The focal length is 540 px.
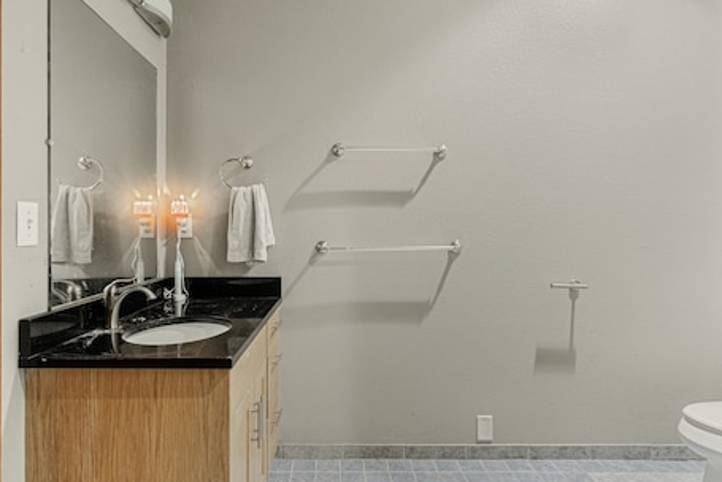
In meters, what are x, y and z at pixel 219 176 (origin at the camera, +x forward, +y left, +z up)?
(2.66, 0.70, 0.32)

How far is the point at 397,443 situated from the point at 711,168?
6.84 feet

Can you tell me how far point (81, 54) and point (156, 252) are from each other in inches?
40.9

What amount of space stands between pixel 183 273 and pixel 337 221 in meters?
0.81

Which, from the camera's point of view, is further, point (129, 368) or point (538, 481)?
point (538, 481)

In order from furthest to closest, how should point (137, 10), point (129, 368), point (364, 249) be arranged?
point (364, 249) → point (137, 10) → point (129, 368)

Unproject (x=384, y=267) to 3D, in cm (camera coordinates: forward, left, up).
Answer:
(273, -11, -13)

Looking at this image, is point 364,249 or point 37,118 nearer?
point 37,118

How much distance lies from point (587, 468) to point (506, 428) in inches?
15.7

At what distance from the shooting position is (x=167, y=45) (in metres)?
2.62

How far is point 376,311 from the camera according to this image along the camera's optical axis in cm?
274

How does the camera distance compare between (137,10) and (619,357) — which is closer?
(137,10)

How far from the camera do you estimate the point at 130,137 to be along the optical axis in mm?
2172

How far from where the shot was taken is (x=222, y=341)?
1639mm

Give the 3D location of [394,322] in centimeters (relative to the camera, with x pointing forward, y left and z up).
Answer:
(274, -16, -41)

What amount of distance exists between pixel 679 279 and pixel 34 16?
117 inches

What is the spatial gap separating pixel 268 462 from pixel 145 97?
1.67 metres

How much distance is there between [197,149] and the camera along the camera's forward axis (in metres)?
2.65

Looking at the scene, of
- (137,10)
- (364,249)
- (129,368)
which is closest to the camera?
(129,368)

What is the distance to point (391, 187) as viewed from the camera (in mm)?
2705

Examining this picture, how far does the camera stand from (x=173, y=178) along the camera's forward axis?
265cm

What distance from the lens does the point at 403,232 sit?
2722mm

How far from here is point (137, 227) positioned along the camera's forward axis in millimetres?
2250
